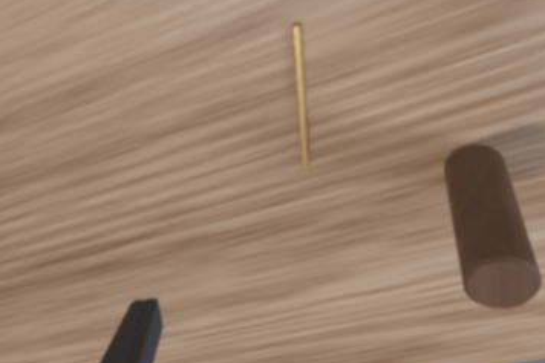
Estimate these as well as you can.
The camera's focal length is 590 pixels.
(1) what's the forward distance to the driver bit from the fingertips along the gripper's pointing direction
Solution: Roughly 5.5 in.
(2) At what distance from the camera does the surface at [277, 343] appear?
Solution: Roughly 13.6 in.
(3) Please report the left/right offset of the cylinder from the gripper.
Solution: Right 2.1 in.
